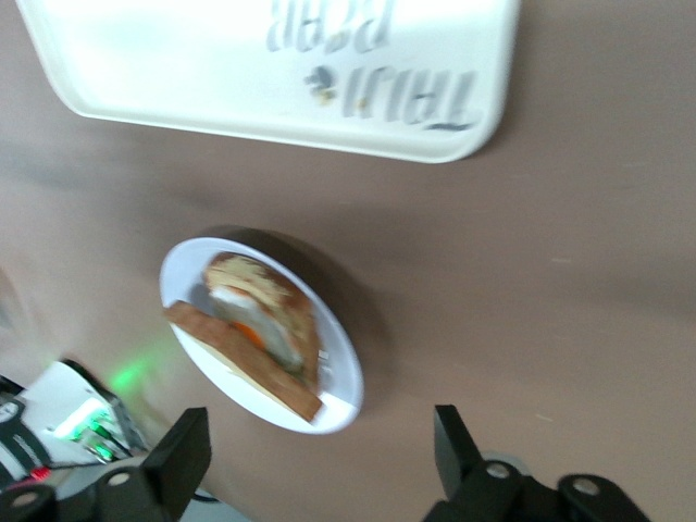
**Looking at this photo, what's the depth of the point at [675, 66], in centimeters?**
Depth: 18.1 cm.

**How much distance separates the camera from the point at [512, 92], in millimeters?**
Roughly 215 mm from the viewpoint.

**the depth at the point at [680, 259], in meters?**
About 0.217 m.

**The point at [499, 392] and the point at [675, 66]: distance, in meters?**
Best guess: 0.232 m.

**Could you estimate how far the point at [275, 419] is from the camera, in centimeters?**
It's 43.8 cm away.

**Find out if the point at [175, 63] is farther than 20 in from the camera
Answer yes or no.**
no

